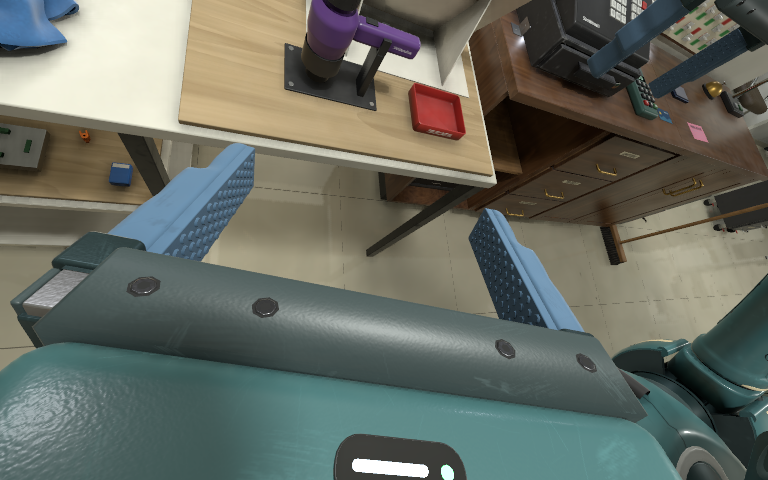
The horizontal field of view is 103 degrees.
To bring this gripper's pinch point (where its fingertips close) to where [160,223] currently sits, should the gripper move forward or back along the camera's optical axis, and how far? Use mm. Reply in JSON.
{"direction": "back", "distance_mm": 68}

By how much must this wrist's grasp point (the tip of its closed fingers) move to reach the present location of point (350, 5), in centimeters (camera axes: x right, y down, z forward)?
(-4.4, -32.8, 30.9)

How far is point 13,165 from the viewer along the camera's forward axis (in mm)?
674

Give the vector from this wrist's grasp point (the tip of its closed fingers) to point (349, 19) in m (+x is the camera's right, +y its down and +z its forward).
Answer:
(-0.048, -0.323, 0.331)

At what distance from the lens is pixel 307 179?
4.730ft

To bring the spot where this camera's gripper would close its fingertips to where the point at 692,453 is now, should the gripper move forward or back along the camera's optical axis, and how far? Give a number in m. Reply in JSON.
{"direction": "forward", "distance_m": 0.135}

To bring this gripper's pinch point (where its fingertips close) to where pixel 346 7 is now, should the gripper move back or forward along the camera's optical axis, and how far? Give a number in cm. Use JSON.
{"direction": "forward", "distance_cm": 31.0}

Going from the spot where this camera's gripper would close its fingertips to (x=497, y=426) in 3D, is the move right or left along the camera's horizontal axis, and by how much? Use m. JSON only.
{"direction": "right", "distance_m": 0.025}

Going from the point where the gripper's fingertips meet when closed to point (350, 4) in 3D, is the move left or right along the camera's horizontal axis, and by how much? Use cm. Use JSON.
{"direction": "left", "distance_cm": 4.4}

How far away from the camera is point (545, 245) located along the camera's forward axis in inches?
79.54

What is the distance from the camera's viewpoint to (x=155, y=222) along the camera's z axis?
8.3cm

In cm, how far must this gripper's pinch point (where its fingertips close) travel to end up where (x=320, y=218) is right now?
129.6

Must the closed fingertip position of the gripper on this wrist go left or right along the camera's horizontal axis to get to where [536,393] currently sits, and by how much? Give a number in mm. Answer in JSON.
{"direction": "right", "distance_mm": 35}

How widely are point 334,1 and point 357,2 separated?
0.035m

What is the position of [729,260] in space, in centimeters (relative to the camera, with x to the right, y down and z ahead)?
(353.5, 21.0, 316.3)

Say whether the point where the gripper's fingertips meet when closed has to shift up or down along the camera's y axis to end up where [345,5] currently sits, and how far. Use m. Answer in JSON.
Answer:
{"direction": "up", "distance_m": 0.326}

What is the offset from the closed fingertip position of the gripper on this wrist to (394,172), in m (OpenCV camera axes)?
(0.029, -0.127, 0.528)

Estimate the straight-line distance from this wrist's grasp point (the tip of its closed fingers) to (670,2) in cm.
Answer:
30.2
